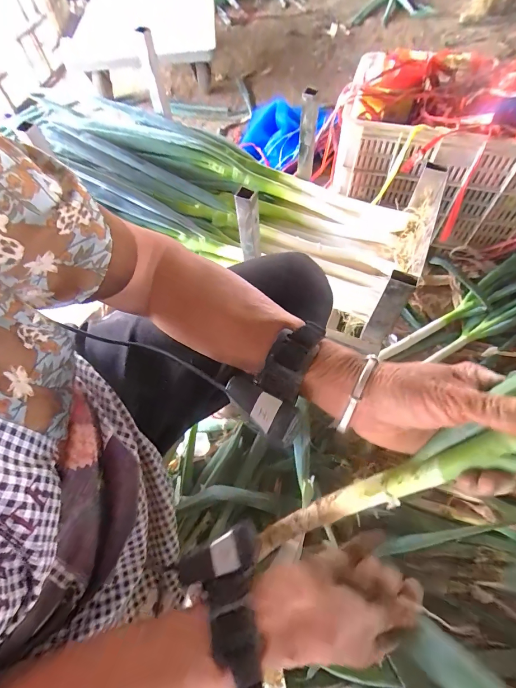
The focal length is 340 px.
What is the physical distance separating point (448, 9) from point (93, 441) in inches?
82.76

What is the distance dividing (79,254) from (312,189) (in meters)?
0.546

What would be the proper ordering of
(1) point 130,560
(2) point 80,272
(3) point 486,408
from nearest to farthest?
(3) point 486,408 → (2) point 80,272 → (1) point 130,560

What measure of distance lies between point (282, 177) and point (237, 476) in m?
0.589

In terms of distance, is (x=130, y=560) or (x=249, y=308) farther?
(x=130, y=560)

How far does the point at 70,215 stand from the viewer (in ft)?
0.798

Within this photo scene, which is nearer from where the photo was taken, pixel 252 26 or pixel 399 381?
pixel 399 381

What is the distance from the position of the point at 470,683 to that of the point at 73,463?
36.5 centimetres

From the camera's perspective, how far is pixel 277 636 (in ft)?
0.826

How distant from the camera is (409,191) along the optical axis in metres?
0.814

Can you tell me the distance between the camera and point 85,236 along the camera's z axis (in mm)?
259

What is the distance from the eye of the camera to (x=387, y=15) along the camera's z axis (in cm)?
134.8

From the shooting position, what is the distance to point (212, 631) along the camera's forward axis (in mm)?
256

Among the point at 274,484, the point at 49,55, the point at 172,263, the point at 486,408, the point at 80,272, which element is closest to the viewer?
the point at 486,408

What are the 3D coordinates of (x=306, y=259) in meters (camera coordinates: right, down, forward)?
(0.053, -0.093, 0.371)

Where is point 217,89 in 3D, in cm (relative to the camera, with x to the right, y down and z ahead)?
(-15.2, -95.4, 126.9)

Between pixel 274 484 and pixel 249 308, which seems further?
pixel 274 484

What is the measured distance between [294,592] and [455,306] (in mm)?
798

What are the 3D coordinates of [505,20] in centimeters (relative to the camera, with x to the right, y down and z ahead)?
(101.0, -132.3, 138.3)

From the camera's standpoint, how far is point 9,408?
0.770 feet

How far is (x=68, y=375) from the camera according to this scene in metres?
0.295

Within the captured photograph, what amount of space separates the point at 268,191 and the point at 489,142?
0.463 meters

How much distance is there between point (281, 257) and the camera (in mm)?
375
